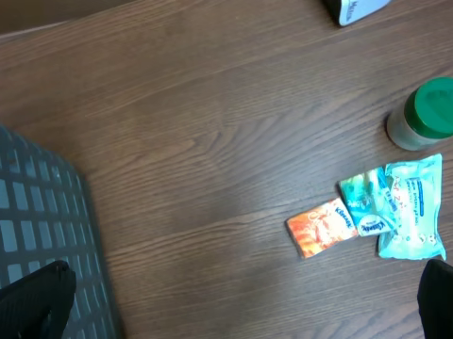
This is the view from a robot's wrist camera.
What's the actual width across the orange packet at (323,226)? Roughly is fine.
Roughly 0.05 m.
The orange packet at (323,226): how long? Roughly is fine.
Roughly 0.07 m.
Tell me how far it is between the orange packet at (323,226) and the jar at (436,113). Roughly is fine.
Roughly 0.18 m.
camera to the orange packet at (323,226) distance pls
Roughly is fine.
Roughly 0.37 m.
